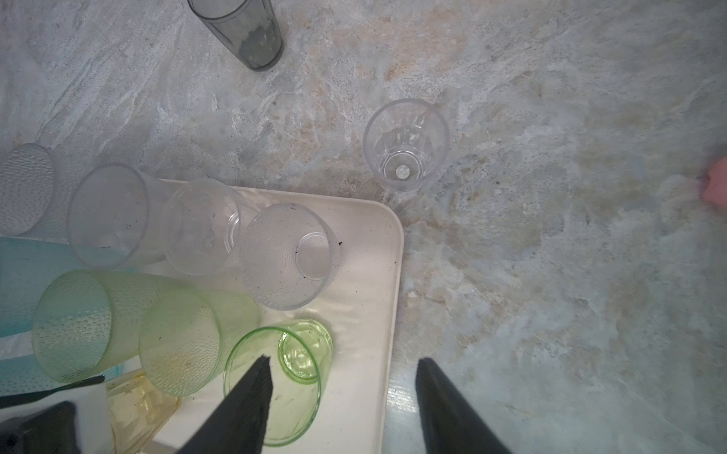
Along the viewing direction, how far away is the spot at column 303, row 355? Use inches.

~10.0 inches

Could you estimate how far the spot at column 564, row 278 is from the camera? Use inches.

~8.8 inches

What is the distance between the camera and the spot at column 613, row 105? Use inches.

~9.2 inches

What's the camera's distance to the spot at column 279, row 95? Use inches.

~11.8 inches

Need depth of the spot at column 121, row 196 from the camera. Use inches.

~8.5 inches

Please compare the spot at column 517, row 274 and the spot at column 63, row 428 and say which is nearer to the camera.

the spot at column 63, row 428

